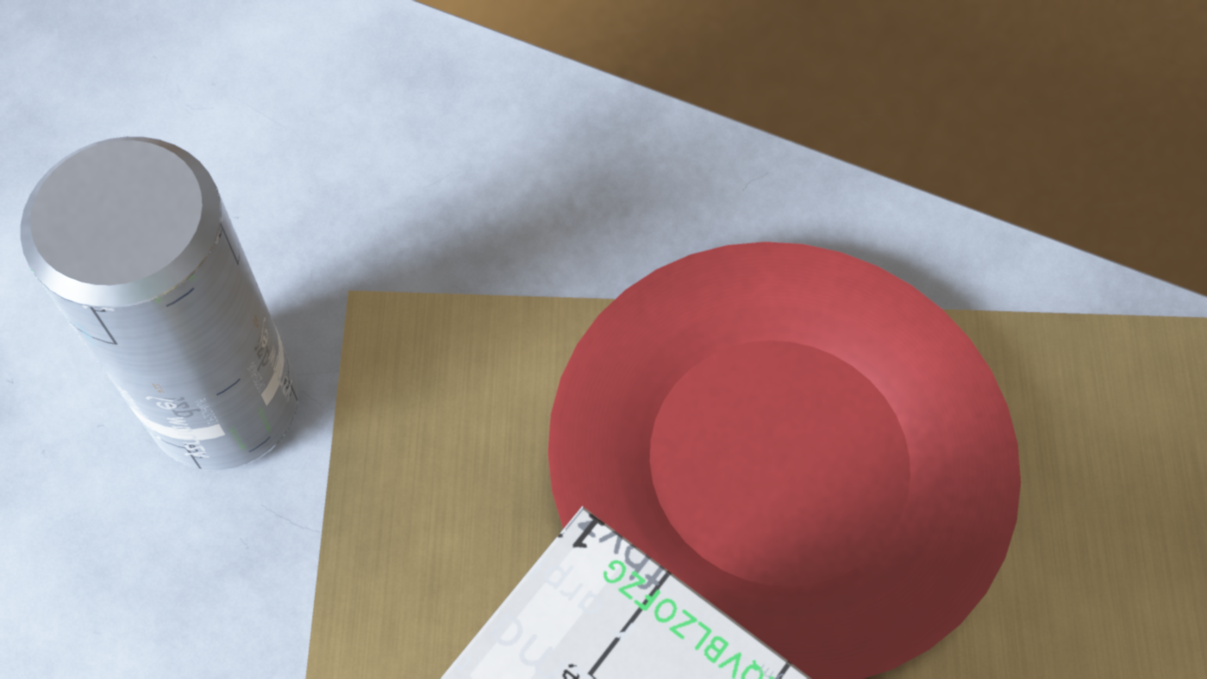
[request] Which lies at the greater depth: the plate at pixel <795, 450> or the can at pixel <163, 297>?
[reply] The plate
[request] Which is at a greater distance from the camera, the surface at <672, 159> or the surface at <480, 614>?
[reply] The surface at <672, 159>
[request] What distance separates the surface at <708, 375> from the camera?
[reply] Roughly 19.5 inches
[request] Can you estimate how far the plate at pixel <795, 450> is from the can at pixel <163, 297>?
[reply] Roughly 8.9 inches
